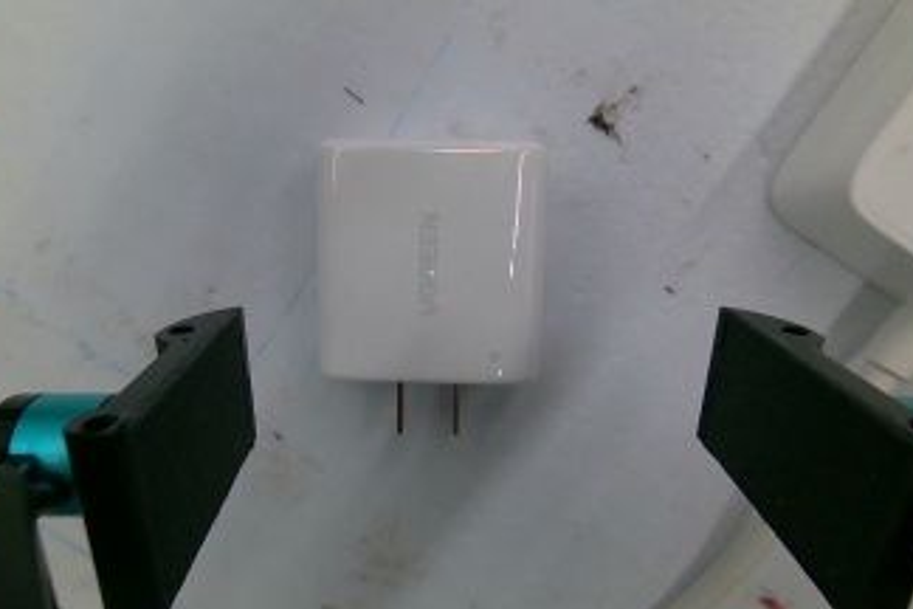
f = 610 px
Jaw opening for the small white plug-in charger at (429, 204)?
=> Approximately 4.5 cm.
